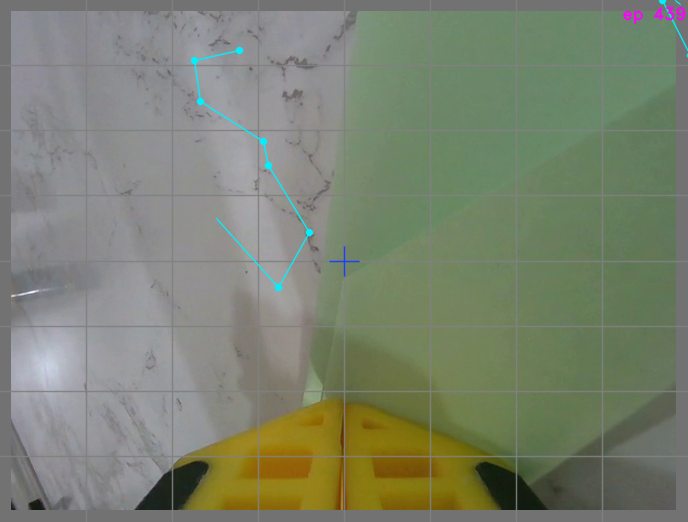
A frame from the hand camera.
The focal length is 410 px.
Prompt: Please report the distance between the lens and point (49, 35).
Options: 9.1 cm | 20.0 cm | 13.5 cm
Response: 20.0 cm

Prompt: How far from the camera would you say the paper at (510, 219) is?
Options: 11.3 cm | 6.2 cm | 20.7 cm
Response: 6.2 cm

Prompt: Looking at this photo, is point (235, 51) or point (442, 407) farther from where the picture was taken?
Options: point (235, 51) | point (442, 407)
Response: point (235, 51)

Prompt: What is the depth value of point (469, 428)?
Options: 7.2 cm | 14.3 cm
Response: 7.2 cm

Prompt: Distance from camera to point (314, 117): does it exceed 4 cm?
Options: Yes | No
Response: Yes

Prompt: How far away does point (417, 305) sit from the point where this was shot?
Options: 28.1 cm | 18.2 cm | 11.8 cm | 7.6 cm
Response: 7.6 cm

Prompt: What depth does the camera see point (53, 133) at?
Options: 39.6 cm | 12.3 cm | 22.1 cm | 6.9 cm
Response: 22.1 cm

